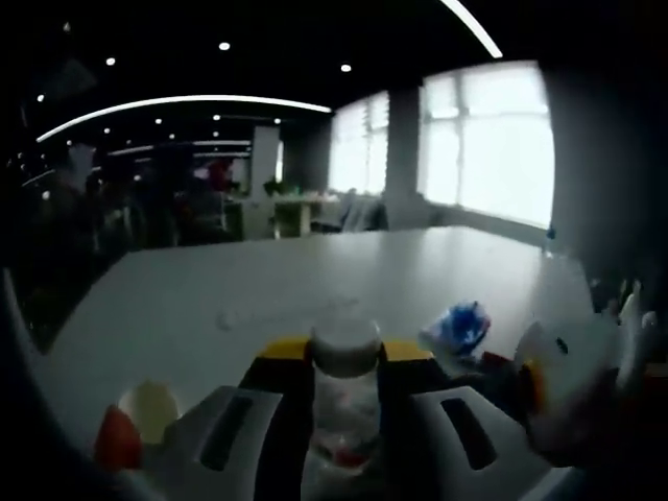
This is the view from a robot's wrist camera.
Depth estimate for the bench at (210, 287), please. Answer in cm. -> 47.6 cm.
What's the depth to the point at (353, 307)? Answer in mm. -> 459 mm.
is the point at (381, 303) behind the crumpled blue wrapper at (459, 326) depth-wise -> Yes.
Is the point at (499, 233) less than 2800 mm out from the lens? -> Yes.
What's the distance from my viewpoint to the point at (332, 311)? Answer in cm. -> 43.8 cm.
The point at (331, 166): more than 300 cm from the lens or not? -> Yes.
